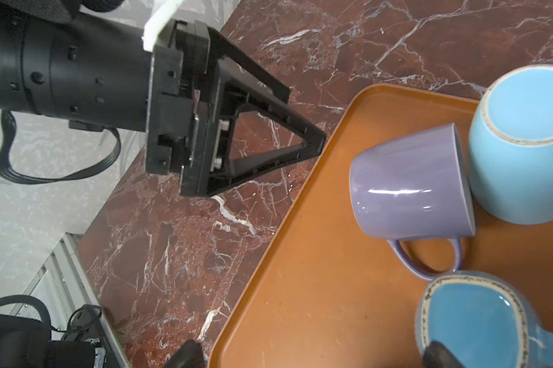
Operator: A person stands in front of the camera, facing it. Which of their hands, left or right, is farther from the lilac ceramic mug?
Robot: Right.
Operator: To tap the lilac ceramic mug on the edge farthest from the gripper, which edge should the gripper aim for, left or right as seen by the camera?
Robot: Right.
